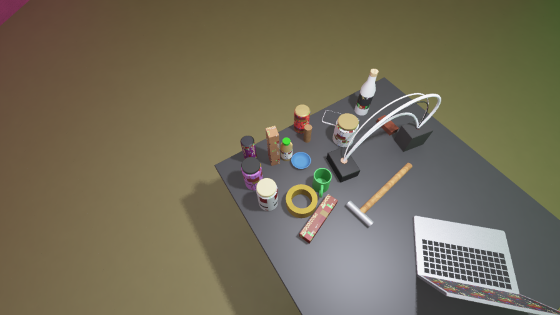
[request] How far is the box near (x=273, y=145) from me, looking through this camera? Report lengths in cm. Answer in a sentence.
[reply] The depth at the box near (x=273, y=145) is 100.6 cm.
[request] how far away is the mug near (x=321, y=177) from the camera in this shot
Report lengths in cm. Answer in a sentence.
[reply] Along the camera's viewing axis, the mug near (x=321, y=177) is 108.3 cm out.
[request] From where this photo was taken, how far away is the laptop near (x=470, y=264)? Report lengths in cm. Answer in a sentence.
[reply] The depth of the laptop near (x=470, y=264) is 89.9 cm.
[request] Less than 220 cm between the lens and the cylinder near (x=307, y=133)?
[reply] yes
